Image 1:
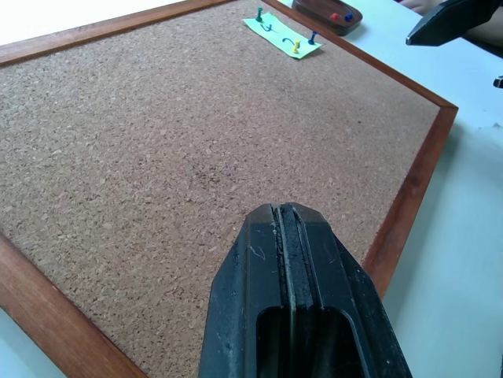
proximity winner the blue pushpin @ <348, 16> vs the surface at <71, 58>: The surface at <71, 58>
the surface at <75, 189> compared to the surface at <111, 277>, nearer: The surface at <111, 277>
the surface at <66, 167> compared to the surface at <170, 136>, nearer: The surface at <66, 167>
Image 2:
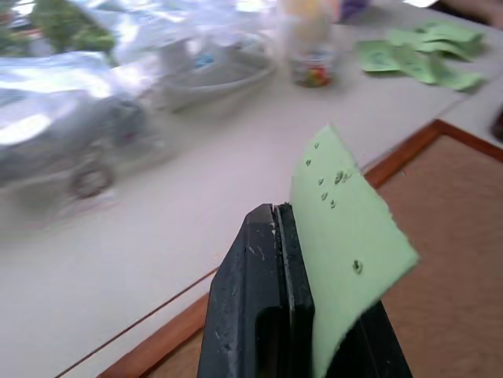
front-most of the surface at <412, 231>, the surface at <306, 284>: The surface at <306, 284>
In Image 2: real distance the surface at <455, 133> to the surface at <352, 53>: 206 millimetres
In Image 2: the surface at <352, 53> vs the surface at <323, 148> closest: The surface at <323, 148>
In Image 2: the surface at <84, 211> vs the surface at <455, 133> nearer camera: The surface at <84, 211>
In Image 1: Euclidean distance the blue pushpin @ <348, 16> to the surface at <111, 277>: 384 millimetres
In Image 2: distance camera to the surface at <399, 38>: 470 millimetres
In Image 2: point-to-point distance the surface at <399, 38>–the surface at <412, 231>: 356 millimetres
